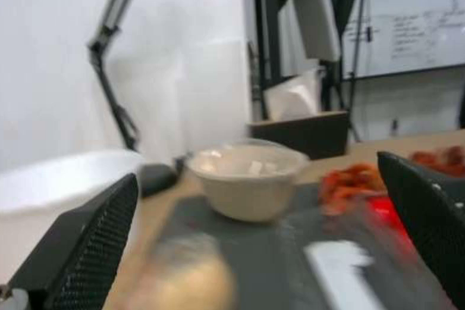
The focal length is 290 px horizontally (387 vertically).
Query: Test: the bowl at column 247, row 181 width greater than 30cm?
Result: No
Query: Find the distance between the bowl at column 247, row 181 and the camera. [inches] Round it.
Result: 15in
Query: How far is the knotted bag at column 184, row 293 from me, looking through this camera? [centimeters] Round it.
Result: 21cm
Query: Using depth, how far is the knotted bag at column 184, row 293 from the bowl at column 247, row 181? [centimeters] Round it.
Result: 19cm
